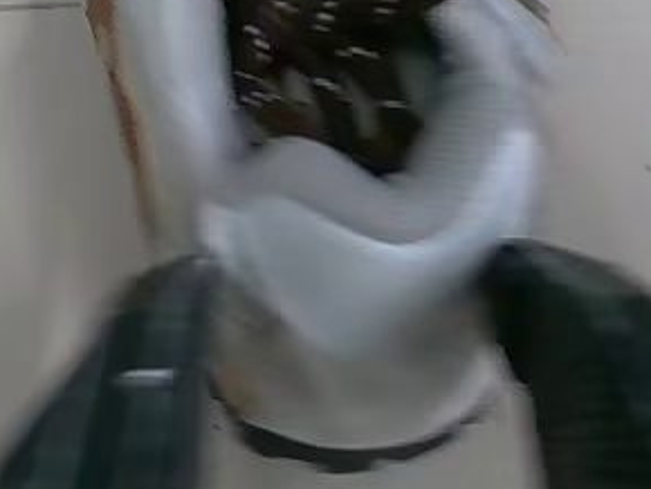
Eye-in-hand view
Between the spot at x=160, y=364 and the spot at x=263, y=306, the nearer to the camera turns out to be the spot at x=160, y=364.
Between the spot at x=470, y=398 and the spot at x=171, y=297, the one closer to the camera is the spot at x=171, y=297.
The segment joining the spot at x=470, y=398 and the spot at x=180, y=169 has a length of 4.6 cm.
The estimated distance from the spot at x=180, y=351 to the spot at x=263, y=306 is 2.1 cm.
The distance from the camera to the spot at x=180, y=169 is 10.7 cm.
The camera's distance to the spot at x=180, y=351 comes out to 7.7 cm.
